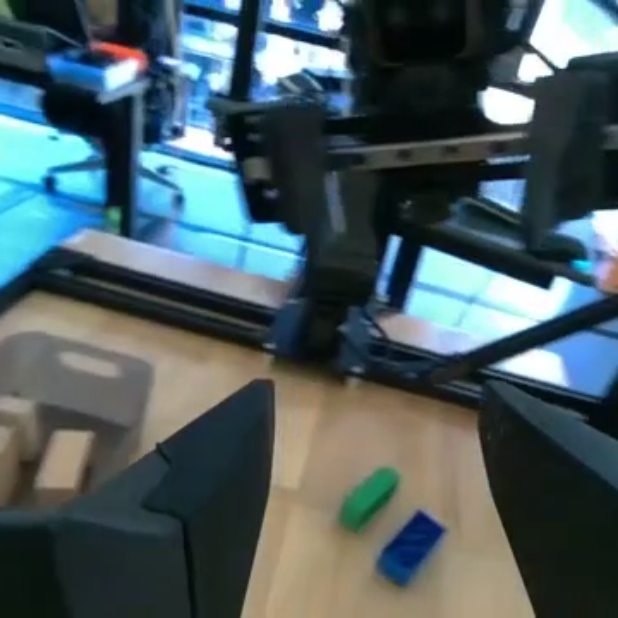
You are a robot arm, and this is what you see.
fingertip-to-green brick at column 368, row 500 distance (mm) ... 439
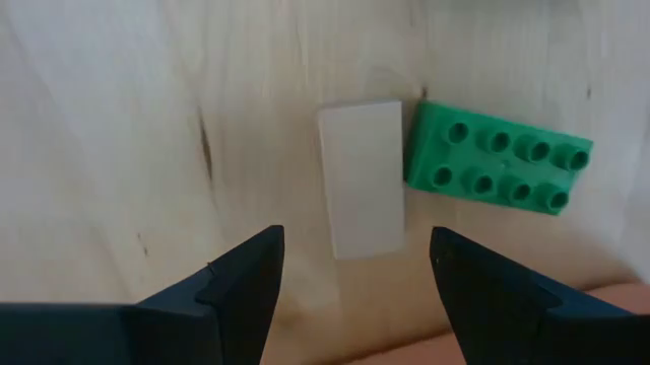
fingertip-to-pale tan block at column 362, row 179 distance (mm) ... 60
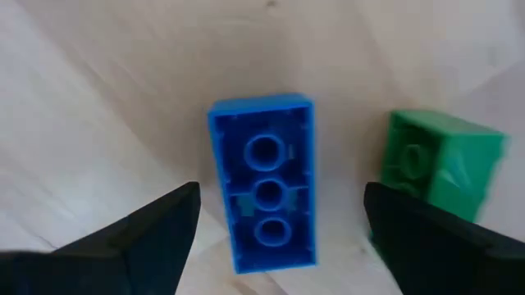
fingertip-to-green block at column 439, row 160 distance (mm) ... 54
